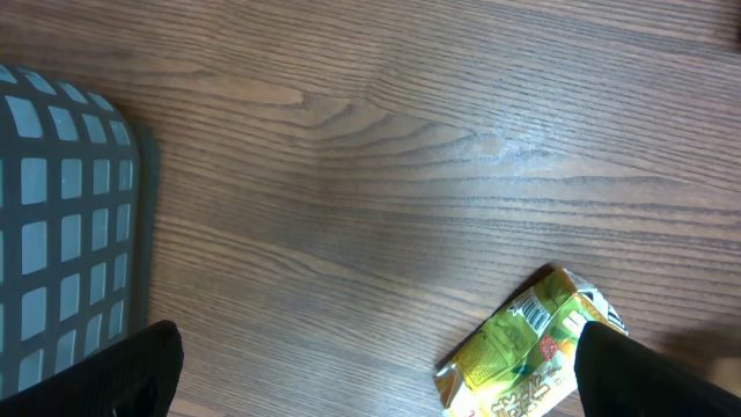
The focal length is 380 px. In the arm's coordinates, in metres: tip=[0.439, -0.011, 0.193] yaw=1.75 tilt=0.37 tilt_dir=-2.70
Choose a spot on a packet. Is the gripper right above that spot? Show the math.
Packet: pixel (533, 346)
Where the gripper would land: (396, 226)
Error right in the image ~ 0.095 m
Error up in the image ~ -0.074 m
Image right, in the arm's axes = (cos(yaw), sin(yaw)) = (cos(1.75), sin(1.75)) = (-0.178, 0.984)
Image up, in the arm's axes = (-sin(yaw), cos(yaw)) = (-0.984, -0.178)
Move = error right * image right + error up * image up = 0.095 * (-0.178, 0.984) + (-0.074) * (-0.984, -0.178) = (0.056, 0.107) m
Target = tip + move = (0.439, -0.011) + (0.056, 0.107) = (0.495, 0.096) m
Length of the move = sqrt(0.056**2 + 0.107**2) = 0.121 m
Lined up (within 0.02 m)? 0.121 >= 0.02, so no
